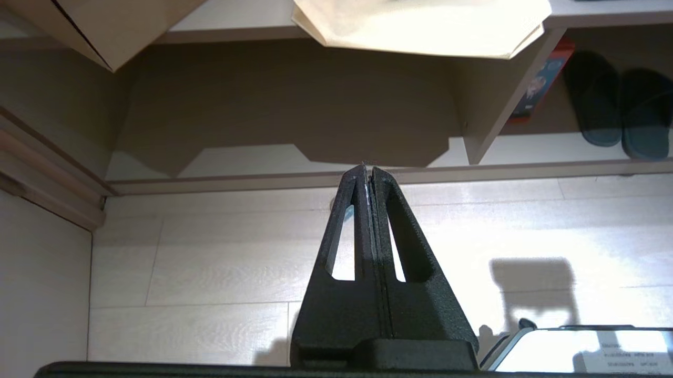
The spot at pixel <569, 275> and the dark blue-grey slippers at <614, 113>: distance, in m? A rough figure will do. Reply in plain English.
The 3D distance between the spot at pixel <569, 275> and the dark blue-grey slippers at <614, 113> comes to 0.38 m.
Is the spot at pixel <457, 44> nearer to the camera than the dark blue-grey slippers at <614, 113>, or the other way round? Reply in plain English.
Depth-wise, of the dark blue-grey slippers at <614, 113> and the spot at pixel <457, 44>, the nearer is the spot at pixel <457, 44>.
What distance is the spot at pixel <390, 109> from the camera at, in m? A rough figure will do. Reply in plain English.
The spot at pixel <390, 109> has a depth from the camera of 0.79 m.
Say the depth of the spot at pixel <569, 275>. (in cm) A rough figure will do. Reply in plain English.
The depth of the spot at pixel <569, 275> is 70 cm.
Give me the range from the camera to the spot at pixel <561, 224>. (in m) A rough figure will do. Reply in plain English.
The spot at pixel <561, 224> is at a depth of 0.75 m.
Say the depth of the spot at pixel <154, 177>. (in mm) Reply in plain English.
In camera coordinates, the spot at pixel <154, 177> has a depth of 734 mm.
